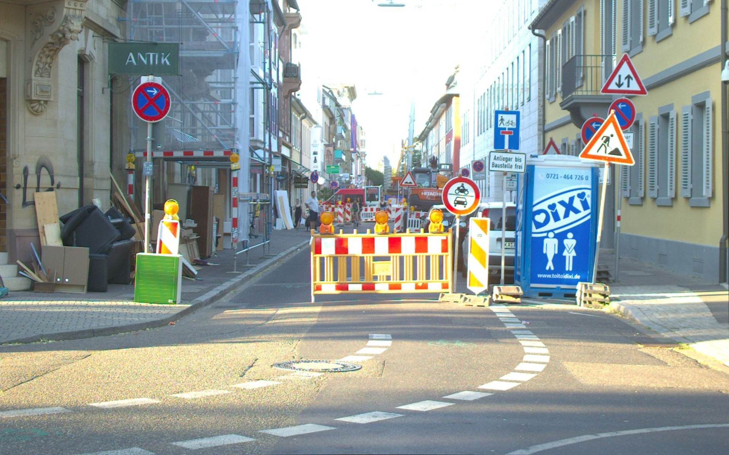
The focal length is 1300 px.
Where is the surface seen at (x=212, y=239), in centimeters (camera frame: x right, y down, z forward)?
(-361, 40, 3133)

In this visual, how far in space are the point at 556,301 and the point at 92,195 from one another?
27.5 ft

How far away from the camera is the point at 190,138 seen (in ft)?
85.1

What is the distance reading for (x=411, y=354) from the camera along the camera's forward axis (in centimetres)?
1305

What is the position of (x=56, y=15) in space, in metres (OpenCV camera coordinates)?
(-4.67, -3.15, 19.85)

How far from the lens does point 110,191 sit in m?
23.5

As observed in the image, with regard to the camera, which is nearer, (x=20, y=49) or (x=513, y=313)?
(x=513, y=313)

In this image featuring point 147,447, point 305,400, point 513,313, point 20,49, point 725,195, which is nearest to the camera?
point 147,447

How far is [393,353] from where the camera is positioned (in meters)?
13.2

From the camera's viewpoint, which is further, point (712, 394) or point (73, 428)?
point (712, 394)

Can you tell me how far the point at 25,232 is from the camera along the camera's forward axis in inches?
791

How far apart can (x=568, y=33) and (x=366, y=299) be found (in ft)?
84.6

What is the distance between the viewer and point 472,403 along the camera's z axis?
1008 centimetres

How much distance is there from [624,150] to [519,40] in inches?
1691

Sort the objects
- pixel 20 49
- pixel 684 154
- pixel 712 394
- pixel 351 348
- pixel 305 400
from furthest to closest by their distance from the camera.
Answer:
1. pixel 684 154
2. pixel 20 49
3. pixel 351 348
4. pixel 712 394
5. pixel 305 400

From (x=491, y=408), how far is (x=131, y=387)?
115 inches

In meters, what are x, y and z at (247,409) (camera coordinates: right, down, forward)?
(-0.83, 1.35, 9.44)

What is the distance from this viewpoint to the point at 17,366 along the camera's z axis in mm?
12230

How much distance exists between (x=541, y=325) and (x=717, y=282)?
8072mm

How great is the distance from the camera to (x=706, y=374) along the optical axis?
40.9 ft

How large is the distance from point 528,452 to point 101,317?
9.42 metres

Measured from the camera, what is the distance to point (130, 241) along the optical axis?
20671mm

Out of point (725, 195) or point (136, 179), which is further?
point (136, 179)
